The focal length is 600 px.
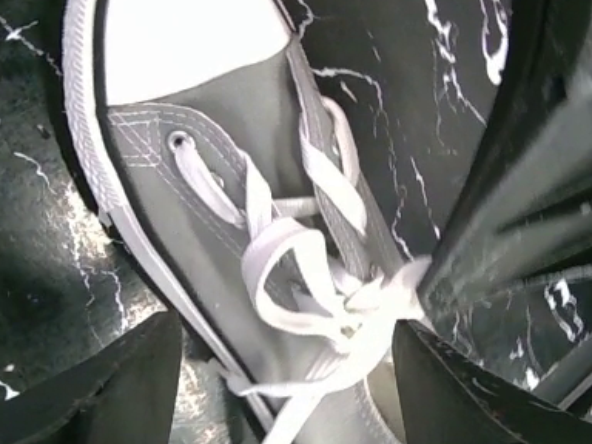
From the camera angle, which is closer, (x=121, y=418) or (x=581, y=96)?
(x=121, y=418)

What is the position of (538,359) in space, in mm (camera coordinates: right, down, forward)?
(143, 82, 349)

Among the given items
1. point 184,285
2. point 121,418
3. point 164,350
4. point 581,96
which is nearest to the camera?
point 121,418

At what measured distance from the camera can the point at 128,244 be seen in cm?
21.4

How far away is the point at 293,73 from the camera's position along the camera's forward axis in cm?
20.4

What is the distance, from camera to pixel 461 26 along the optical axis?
312mm

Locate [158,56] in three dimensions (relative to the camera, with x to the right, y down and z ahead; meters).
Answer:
(-0.043, -0.052, 0.192)

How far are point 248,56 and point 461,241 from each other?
92mm

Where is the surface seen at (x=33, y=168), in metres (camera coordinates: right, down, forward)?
(-0.093, -0.019, 0.212)

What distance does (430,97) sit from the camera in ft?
0.99

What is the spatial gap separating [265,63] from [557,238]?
0.358ft

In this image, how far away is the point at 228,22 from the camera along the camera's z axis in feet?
0.65

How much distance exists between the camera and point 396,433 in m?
0.24

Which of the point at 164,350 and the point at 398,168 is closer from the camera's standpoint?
the point at 164,350

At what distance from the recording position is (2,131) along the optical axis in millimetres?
207

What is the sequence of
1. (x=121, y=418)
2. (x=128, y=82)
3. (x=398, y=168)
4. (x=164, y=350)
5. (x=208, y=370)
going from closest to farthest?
(x=121, y=418)
(x=164, y=350)
(x=128, y=82)
(x=208, y=370)
(x=398, y=168)

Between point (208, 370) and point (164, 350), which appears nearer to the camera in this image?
point (164, 350)

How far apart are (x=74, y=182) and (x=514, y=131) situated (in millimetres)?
150

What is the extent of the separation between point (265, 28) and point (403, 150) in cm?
11.2

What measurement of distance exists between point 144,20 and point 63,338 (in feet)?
0.38

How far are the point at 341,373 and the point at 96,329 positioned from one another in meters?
0.09

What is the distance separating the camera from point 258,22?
0.20m

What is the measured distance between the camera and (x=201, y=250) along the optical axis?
21.1 centimetres
